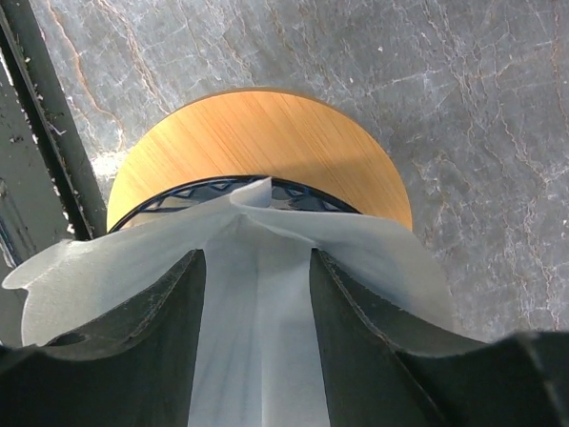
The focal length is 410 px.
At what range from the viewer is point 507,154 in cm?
29.6

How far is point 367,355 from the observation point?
7.1cm

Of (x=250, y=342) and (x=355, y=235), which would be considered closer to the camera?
(x=355, y=235)

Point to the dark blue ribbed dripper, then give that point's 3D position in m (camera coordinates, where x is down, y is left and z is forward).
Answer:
(185,195), at (-0.006, 0.036, 0.147)

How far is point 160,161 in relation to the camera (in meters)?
0.147

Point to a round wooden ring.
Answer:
(260, 133)

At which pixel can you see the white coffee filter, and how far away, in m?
(98,276), 0.123 m

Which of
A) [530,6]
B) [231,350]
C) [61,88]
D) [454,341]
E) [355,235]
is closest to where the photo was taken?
[454,341]

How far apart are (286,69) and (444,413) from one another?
0.832 ft

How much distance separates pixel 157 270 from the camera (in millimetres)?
132

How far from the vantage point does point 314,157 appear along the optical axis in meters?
0.147

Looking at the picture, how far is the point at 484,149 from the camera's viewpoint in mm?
294

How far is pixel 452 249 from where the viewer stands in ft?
1.075

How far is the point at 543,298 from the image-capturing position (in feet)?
1.136

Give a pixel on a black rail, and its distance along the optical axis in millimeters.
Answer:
(22, 124), 288 millimeters

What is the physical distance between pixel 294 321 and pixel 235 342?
0.023m

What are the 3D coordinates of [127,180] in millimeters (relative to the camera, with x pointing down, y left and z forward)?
(-12, 58, 149)

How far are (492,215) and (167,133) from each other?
264 mm

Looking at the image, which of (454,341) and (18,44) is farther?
(18,44)

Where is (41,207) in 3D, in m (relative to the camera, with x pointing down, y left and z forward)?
(-0.005, 0.193, 0.314)

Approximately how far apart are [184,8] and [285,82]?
0.262 feet
